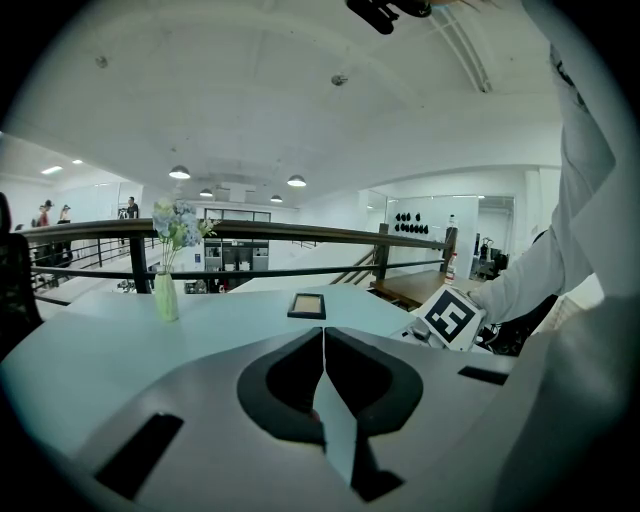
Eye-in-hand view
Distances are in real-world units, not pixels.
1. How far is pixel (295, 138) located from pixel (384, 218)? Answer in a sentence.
The distance separating pixel (295, 138) and pixel (384, 218) is roughly 11.8 feet.
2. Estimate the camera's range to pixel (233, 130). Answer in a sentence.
Pixel (233, 130) appears at a camera distance of 8.7 feet.
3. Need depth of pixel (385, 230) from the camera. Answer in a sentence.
Pixel (385, 230) is at a depth of 9.9 feet.
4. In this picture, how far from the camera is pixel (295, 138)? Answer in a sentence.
Along the camera's viewing axis, pixel (295, 138) is 10.7 feet out.
